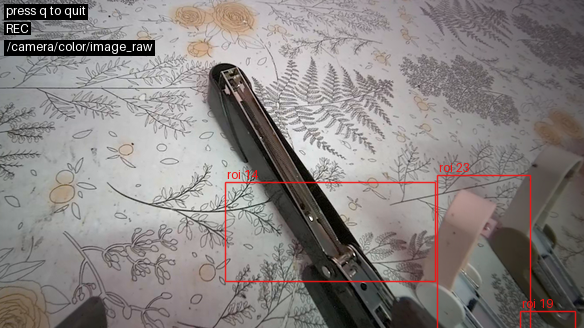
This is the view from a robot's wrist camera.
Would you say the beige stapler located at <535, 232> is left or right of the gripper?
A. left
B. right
B.

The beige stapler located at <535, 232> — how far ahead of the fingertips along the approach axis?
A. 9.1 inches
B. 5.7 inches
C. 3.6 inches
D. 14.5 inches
C.

